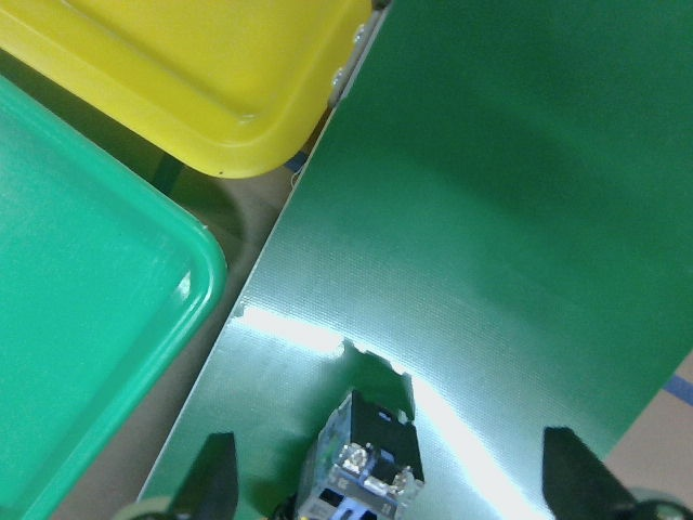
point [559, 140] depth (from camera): 6.3 inches.
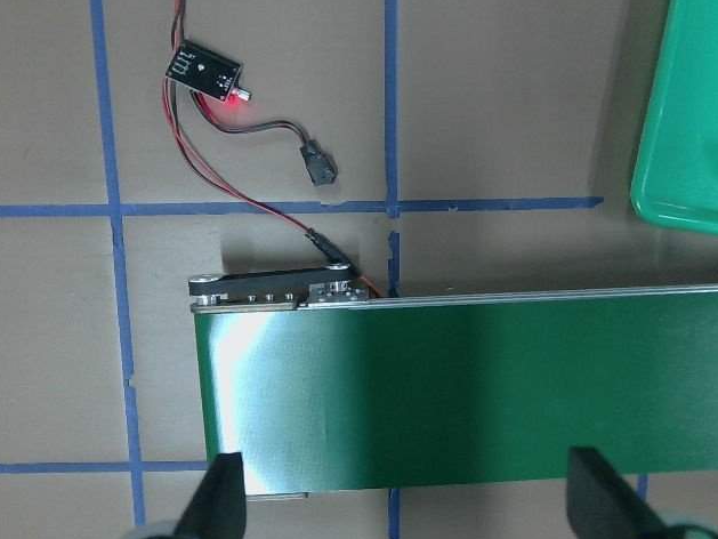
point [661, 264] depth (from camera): 18.7 inches.
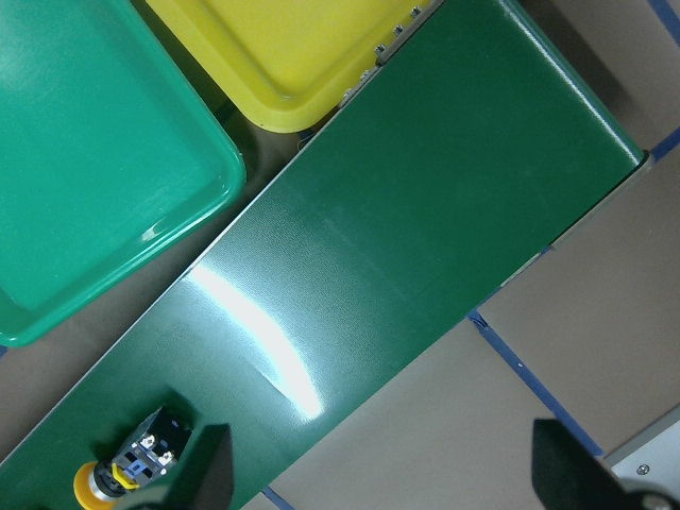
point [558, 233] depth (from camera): 12.0 inches.
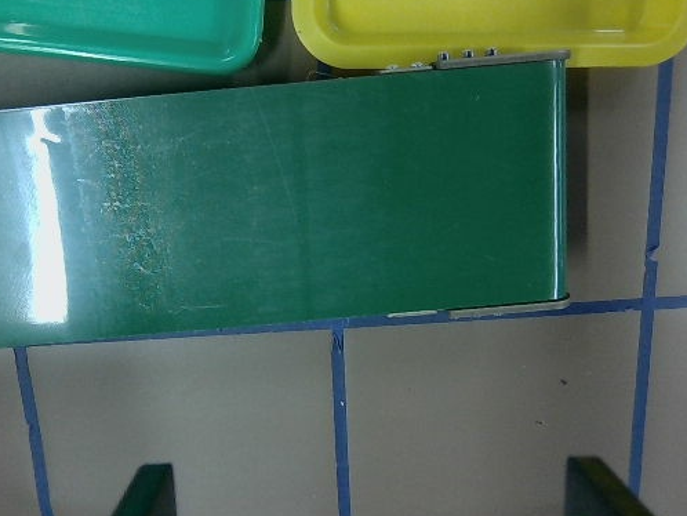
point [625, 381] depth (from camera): 20.2 inches.
